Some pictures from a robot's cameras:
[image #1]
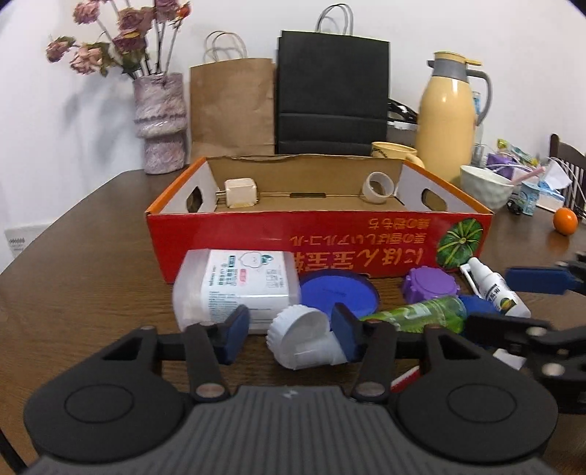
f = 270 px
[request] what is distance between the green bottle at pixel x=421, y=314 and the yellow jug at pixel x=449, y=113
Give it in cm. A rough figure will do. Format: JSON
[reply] {"value_cm": 48}
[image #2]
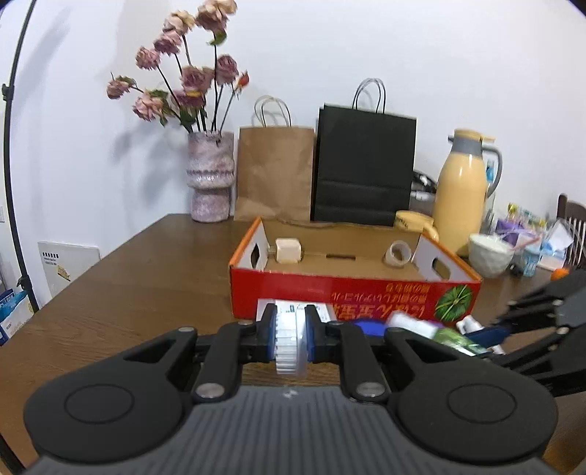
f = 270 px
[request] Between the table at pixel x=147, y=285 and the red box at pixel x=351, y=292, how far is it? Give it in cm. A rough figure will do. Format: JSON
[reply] {"value_cm": 30}
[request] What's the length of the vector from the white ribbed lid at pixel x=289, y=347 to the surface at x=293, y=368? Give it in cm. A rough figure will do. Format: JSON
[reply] {"value_cm": 1}
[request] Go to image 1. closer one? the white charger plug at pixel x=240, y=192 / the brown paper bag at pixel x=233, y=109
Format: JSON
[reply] {"value": "white charger plug"}
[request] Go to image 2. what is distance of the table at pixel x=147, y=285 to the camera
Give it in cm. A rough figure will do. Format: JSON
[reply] {"value_cm": 38}
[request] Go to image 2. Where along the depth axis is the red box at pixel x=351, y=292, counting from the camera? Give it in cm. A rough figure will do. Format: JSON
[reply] {"value_cm": 30}
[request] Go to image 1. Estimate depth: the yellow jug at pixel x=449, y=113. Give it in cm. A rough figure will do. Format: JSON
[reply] {"value_cm": 44}
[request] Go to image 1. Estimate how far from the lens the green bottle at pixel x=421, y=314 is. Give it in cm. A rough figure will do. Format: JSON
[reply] {"value_cm": 16}
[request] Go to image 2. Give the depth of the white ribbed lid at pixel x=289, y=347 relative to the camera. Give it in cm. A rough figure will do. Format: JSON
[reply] {"value_cm": 13}
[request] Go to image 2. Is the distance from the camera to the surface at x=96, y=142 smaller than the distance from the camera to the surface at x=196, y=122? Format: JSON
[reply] {"value": false}
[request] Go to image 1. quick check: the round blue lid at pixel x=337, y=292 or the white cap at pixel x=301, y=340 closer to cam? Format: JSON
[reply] {"value": "white cap"}
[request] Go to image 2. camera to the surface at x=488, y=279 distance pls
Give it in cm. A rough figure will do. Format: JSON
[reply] {"value_cm": 46}
